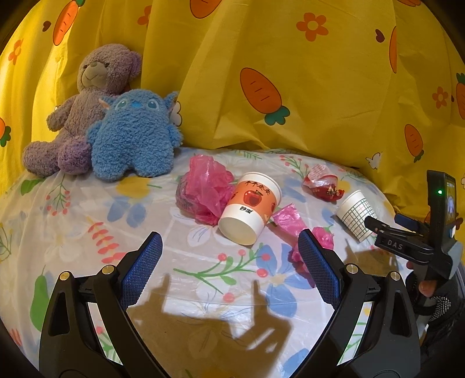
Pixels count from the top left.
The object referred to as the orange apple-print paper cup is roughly 0.100 meters long.
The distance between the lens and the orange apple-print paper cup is 0.205 meters.
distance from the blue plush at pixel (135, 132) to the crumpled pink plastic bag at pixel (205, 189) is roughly 0.179 meters
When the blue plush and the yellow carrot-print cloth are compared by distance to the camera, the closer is the blue plush.
